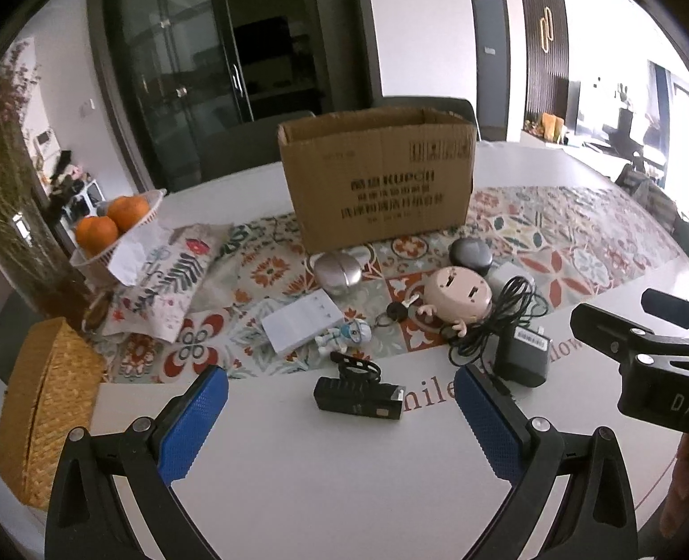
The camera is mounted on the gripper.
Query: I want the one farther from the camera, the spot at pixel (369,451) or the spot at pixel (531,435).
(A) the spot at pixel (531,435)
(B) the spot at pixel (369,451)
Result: (B) the spot at pixel (369,451)
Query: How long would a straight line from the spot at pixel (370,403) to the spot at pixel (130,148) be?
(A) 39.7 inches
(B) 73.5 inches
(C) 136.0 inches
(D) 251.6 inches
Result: (B) 73.5 inches
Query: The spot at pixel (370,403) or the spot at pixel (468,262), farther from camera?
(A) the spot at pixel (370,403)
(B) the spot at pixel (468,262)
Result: (B) the spot at pixel (468,262)
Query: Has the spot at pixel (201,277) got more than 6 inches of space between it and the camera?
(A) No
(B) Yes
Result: (B) Yes
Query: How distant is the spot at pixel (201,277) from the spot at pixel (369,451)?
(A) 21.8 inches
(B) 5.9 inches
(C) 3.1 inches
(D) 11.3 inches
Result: (D) 11.3 inches
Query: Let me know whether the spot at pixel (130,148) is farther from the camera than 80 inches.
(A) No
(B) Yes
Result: (A) No
